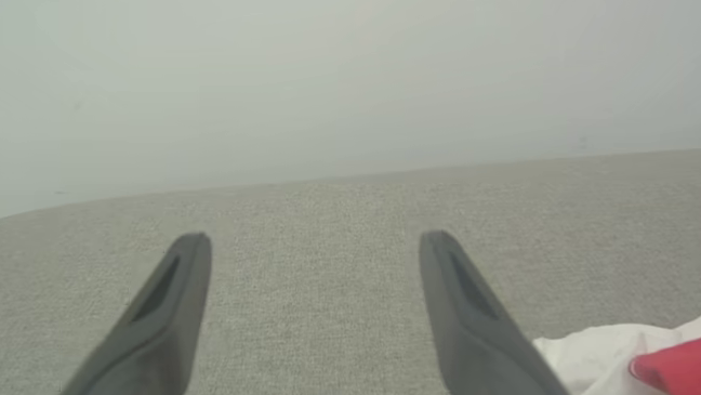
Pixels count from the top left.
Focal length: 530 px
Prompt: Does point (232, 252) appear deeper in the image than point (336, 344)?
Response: Yes

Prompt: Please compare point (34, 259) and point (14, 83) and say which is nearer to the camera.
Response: Point (34, 259)

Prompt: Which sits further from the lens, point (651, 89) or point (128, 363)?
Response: Point (651, 89)

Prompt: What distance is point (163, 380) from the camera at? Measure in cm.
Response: 8.0 centimetres

